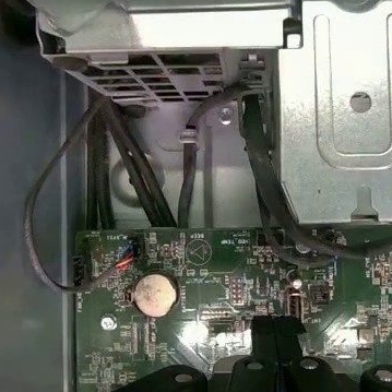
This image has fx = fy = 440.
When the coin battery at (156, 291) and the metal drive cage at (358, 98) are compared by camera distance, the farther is the coin battery.
